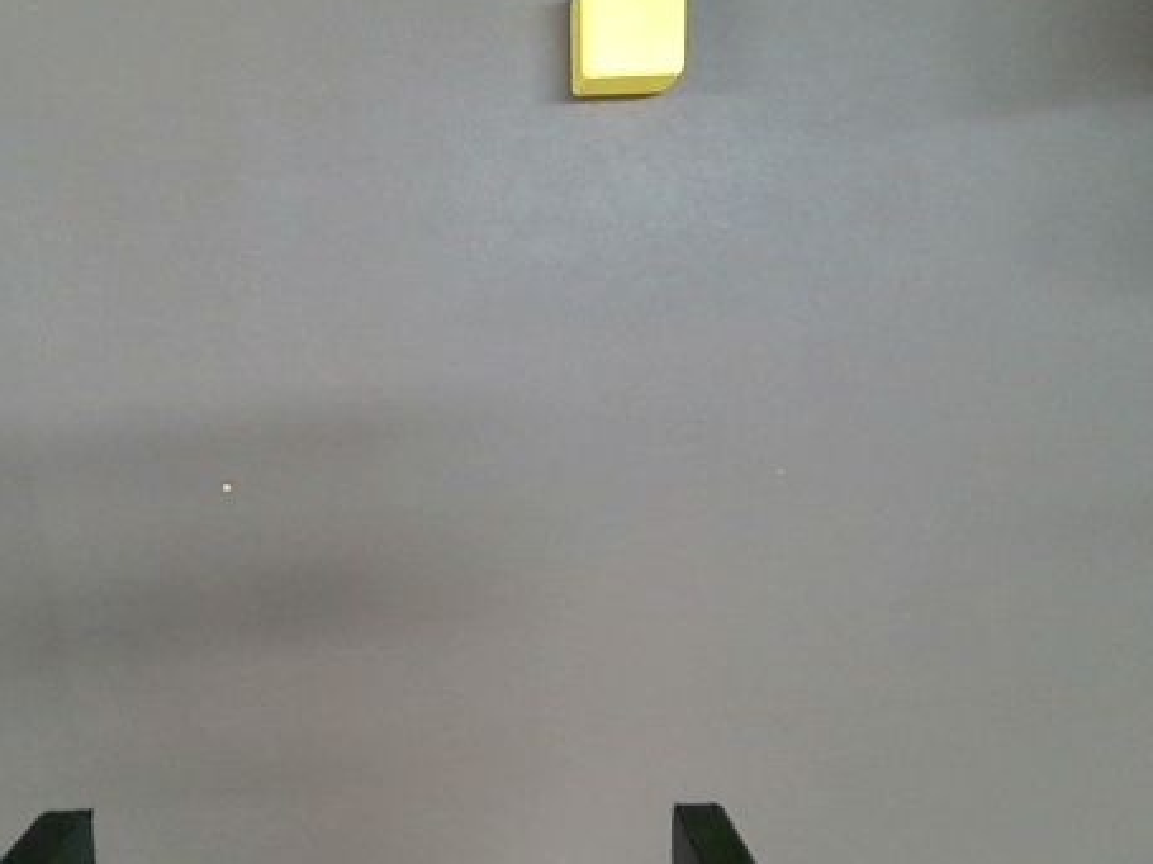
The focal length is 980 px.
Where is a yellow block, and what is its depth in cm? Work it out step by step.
Position in the image: (627, 8)
Endpoints: (571, 31), (685, 31)
Apparent span = 685 - 571 = 114 px
True span ≈ 5.4 cm
Distance = focal length · true span / apparent span = 980 · 5.4 / 114 = 46.4 cm
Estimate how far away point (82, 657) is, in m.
0.577
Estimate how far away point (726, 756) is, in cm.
58.0
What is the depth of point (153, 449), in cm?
55.3
